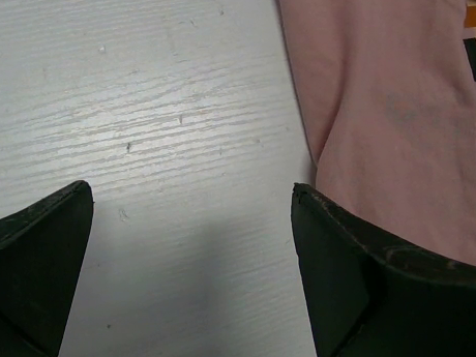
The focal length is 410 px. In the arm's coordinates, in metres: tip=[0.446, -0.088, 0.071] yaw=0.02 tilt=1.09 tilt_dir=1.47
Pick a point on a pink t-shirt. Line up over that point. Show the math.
Pink t-shirt: pixel (417, 65)
Going straight down, the gripper lands at: (167, 200)
Error right in the picture: about 0.144 m
Error up in the picture: about 0.081 m
Picture right, in the arm's axes = (cos(yaw), sin(yaw)) = (cos(0.02), sin(0.02)) = (1.000, 0.020)
Picture up, in the arm's axes = (-sin(yaw), cos(yaw)) = (-0.020, 1.000)
Move = error right * picture right + error up * picture up = 0.144 * (1.000, 0.020) + 0.081 * (-0.020, 1.000) = (0.142, 0.084) m
Goal = tip + move = (0.446, -0.088) + (0.142, 0.084) = (0.588, -0.004) m
Distance to move = sqrt(0.142^2 + 0.084^2) = 0.165 m
Lined up to begin with (within 0.02 m)? 0.165 >= 0.02, so no
